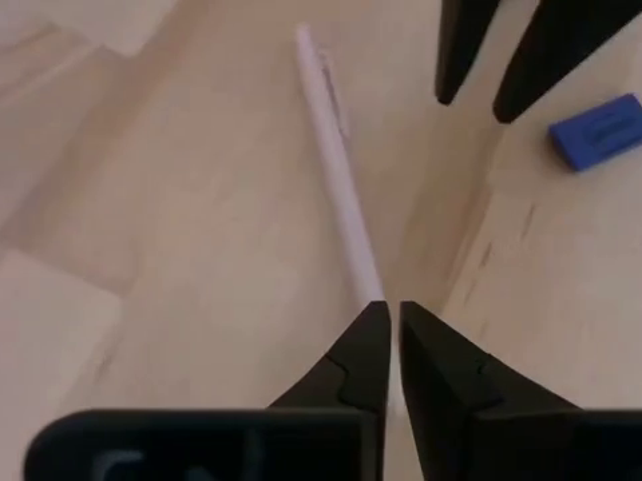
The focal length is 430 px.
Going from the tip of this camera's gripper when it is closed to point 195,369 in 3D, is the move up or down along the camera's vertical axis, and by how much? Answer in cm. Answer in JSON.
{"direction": "down", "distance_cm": 2.0}

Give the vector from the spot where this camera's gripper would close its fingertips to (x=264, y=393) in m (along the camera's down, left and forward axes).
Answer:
(0.027, 0.038, 0.027)

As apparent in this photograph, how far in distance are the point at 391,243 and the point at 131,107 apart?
106 mm

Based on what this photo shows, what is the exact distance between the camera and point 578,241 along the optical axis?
0.500 feet

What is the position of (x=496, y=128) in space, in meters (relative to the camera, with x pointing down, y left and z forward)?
(-0.044, -0.070, 0.166)

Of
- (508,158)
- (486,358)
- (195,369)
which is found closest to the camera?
(486,358)

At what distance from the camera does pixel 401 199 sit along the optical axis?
155mm

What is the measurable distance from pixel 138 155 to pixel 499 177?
13.2 cm

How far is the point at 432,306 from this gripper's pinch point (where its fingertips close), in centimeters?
4.0

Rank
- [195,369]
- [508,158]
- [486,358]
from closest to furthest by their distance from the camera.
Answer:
[486,358] → [195,369] → [508,158]

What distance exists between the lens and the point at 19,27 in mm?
172

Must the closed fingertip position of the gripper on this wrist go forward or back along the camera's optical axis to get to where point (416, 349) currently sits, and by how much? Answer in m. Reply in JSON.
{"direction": "back", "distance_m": 0.025}

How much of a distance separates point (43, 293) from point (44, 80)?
79 mm

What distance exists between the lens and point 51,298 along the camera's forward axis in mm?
142

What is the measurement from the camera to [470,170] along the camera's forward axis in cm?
16.0

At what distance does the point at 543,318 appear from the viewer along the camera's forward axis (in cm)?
14.3

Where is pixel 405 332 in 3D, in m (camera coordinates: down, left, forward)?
(0.019, -0.018, 0.089)

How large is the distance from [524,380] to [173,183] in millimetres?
129

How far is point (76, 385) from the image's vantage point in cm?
13.4

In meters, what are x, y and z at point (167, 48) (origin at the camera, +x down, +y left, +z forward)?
(-0.074, 0.058, 0.172)

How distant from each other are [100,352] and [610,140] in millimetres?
197

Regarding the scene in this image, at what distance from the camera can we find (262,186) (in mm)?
155

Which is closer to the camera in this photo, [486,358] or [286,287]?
[486,358]

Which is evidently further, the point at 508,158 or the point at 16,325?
the point at 508,158

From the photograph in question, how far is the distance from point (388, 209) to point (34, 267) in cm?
11.7

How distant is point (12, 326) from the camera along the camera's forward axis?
0.139 m
